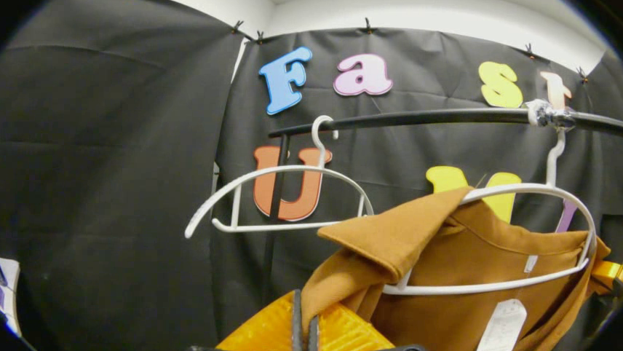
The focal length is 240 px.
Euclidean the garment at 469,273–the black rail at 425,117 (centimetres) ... 17.7
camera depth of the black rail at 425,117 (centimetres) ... 22.0
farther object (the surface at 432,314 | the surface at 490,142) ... surface at 490,142
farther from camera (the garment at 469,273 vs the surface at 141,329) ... surface at 141,329
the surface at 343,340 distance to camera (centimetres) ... 7.6
